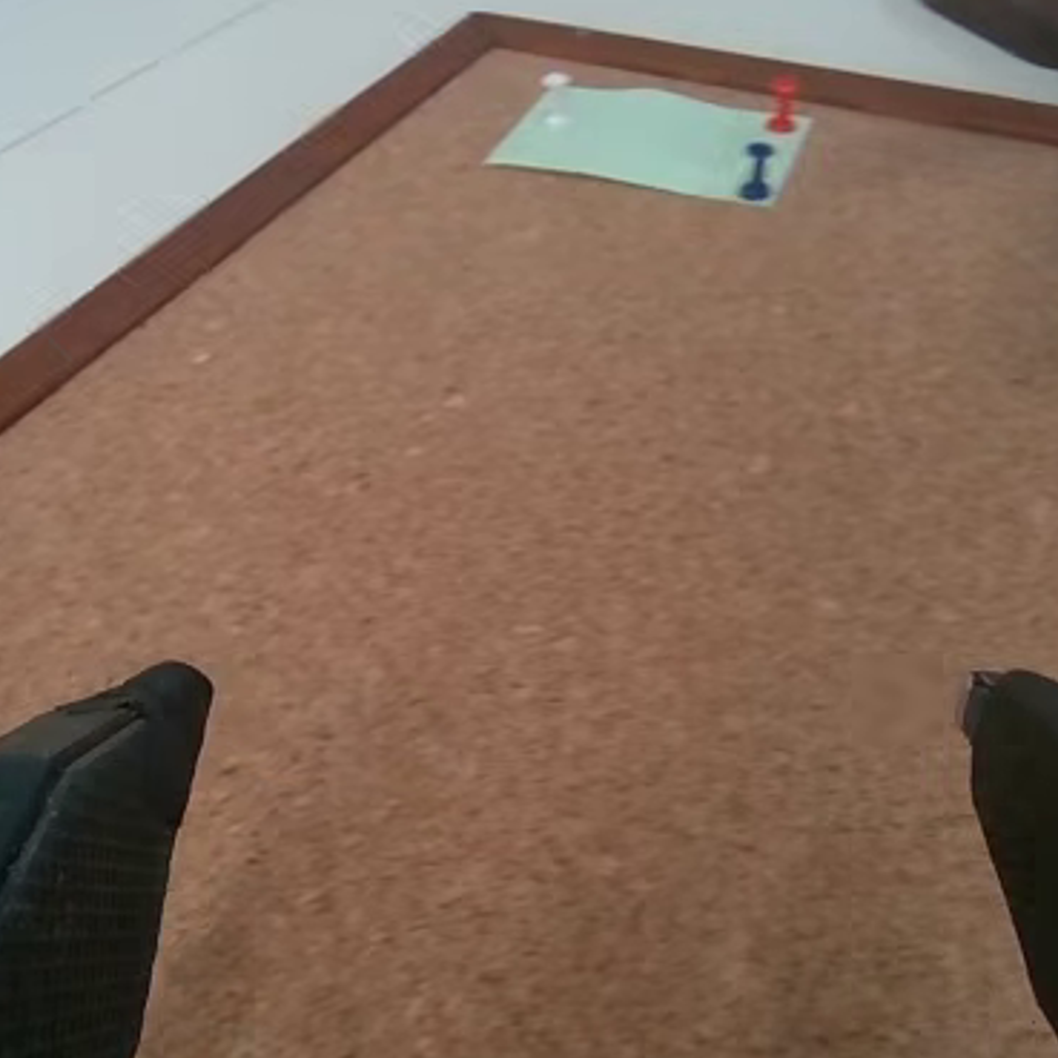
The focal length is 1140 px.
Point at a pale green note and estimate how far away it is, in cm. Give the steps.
Position in the image: (666, 141)
Edge pixels: (523, 119), (793, 161)
Size in the image = √((793 − 523)² + (161 − 119)²) = 273 px
Physical size ≈ 7.3 cm
Depth = focal length × physical size ÷ size in the image = 1140 × 7.3 ÷ 273 = 30.5 cm
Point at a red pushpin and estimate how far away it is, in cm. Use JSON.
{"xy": [781, 121], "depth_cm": 29.3}
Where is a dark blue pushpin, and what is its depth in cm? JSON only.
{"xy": [755, 190], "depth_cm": 27.2}
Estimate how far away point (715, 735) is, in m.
0.165
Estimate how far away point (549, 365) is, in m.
0.229
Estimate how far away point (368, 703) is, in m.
0.173
